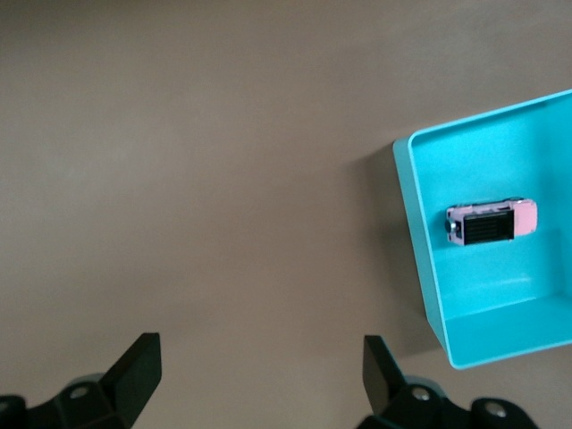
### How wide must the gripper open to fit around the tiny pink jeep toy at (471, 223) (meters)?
0.055 m

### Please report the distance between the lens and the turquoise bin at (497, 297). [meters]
0.551 m

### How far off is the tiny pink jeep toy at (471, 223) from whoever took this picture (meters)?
0.479 m

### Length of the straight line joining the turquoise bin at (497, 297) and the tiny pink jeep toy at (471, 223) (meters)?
0.161 m

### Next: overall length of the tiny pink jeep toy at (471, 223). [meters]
0.126 m

